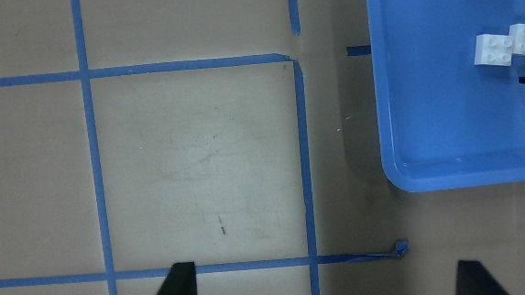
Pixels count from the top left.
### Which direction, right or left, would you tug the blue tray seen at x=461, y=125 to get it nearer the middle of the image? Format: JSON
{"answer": "left"}

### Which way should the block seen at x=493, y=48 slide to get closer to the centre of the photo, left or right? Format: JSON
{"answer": "left"}

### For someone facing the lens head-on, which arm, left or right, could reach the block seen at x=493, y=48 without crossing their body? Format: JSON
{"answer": "left"}

